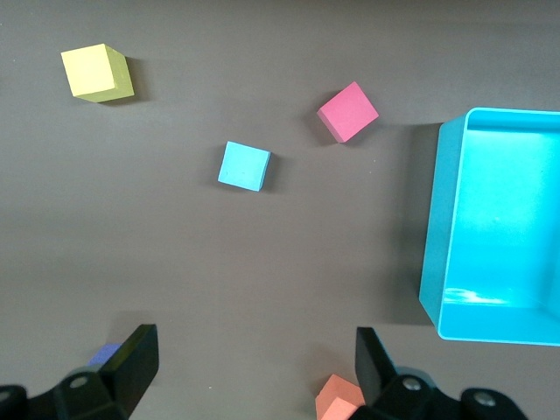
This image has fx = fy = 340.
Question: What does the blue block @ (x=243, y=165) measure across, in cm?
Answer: 6 cm.

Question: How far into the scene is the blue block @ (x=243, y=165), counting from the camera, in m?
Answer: 0.49 m.

